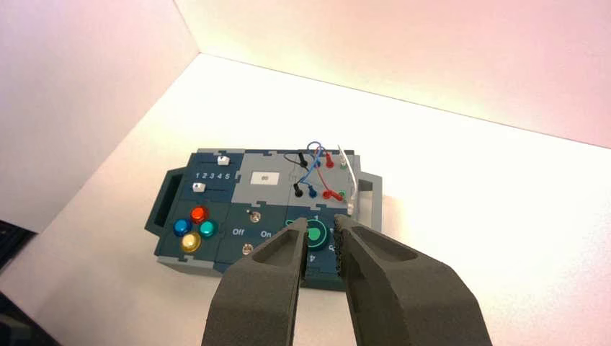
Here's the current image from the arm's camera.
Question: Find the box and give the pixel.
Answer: [217, 249]

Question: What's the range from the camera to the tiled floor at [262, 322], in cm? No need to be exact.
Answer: I can't answer that: there isn't a tiled floor in the photo.

